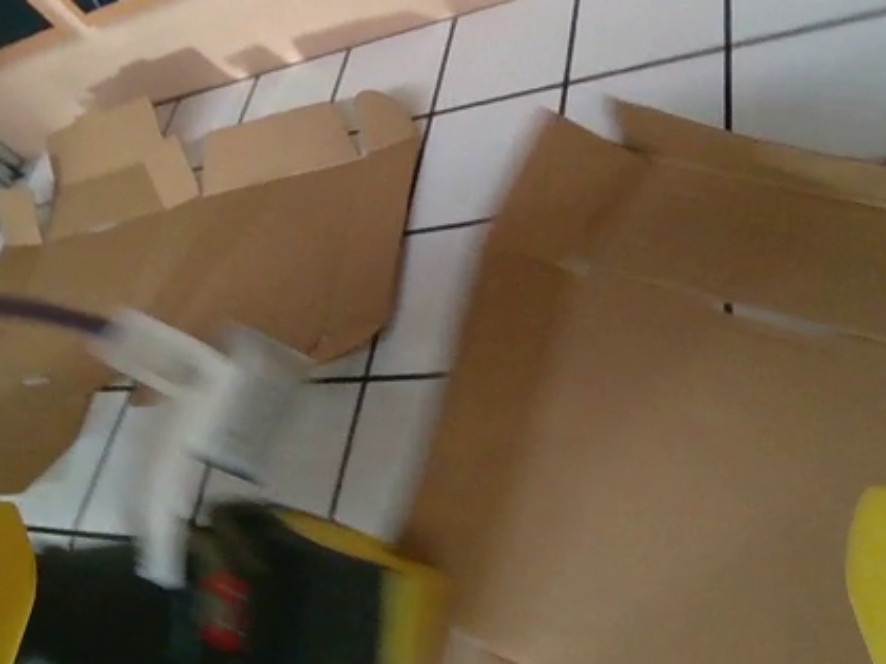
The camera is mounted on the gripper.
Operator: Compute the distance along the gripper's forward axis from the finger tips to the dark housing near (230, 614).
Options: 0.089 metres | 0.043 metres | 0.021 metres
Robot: 0.089 metres
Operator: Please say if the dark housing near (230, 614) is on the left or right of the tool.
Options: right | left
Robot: left
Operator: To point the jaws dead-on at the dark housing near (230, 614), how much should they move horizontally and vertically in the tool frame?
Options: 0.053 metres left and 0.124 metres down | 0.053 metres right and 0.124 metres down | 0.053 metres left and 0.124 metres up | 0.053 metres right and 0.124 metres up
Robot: 0.053 metres left and 0.124 metres down
